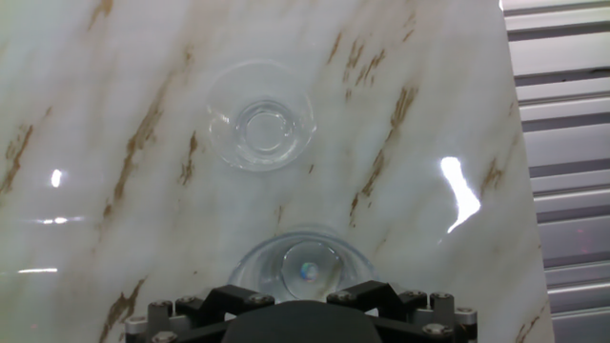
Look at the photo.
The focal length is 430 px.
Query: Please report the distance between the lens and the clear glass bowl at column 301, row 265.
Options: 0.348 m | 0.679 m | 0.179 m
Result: 0.348 m
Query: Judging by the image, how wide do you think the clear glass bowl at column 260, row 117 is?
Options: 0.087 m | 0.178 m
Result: 0.087 m
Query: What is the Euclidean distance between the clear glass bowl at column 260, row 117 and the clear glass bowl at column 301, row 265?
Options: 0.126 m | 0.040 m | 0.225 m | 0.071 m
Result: 0.126 m
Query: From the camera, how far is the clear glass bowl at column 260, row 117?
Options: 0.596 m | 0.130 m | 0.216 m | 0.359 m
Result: 0.359 m
